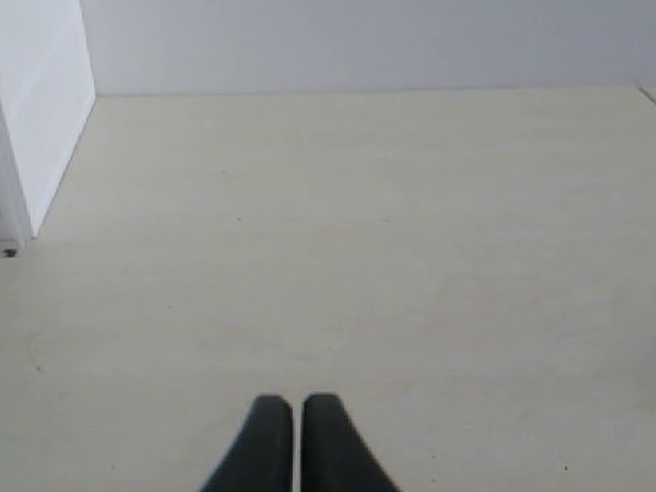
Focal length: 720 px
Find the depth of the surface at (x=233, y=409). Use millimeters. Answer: 354 millimetres, roughly.
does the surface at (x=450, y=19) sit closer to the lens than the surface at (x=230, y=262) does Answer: nope
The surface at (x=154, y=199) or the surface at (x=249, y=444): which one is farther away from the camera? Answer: I'd go with the surface at (x=154, y=199).
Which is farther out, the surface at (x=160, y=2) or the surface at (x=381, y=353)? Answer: the surface at (x=160, y=2)
